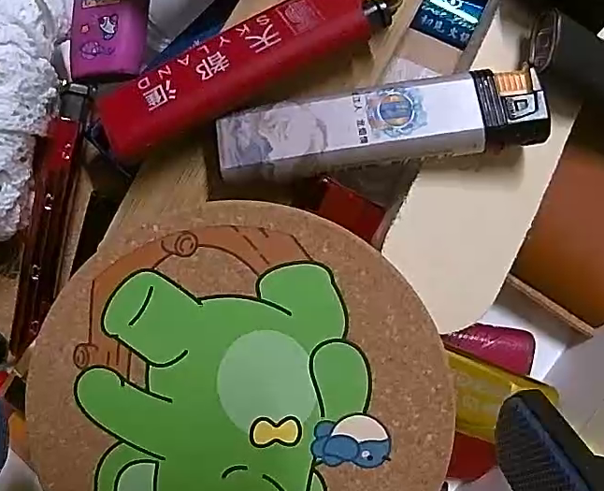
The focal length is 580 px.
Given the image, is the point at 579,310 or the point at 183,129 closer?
the point at 183,129

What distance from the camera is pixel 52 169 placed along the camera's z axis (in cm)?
14.5

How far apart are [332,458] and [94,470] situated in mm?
53

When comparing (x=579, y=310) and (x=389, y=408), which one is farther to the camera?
(x=579, y=310)

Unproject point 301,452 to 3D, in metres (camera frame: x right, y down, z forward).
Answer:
(0.000, 0.044, 0.118)

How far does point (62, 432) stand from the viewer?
119mm

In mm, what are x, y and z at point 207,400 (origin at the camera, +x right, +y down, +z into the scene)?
(-20, 34, 120)

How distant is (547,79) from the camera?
132mm

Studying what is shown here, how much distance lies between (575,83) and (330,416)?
0.332ft

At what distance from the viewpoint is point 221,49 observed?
13.1 centimetres

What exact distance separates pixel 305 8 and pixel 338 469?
10.5cm

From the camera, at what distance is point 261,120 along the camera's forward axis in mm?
131

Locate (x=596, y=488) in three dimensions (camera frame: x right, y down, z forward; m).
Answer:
(0.046, 0.038, 0.076)

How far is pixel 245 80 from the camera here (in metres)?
0.13

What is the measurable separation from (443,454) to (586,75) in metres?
0.10

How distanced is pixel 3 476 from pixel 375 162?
0.13 metres

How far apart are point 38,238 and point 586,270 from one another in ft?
0.51

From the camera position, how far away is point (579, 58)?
128 millimetres

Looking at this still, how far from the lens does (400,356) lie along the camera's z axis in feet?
0.40

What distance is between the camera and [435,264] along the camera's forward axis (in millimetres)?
137
